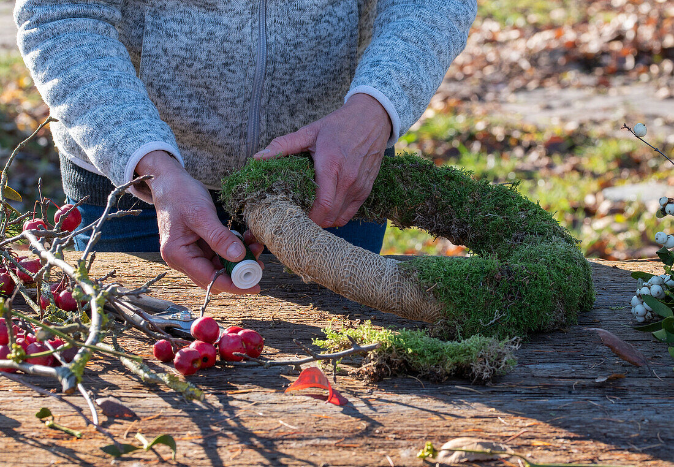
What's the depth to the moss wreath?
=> 33.6 in.
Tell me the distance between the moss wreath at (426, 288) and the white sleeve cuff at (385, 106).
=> 10.2 in.
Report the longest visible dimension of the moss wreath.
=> 14.7 in.
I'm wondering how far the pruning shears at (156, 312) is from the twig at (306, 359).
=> 8.6 in.
